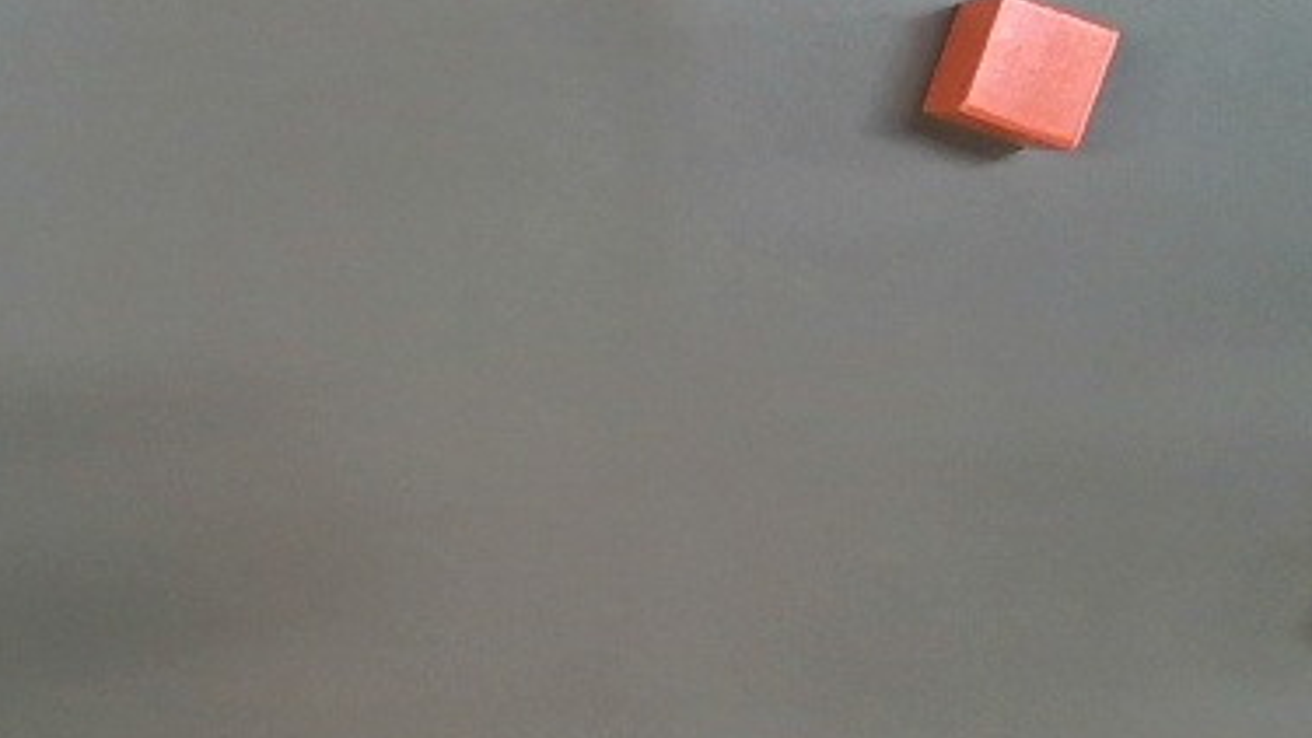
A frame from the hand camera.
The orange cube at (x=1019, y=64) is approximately 6.0 cm in width.
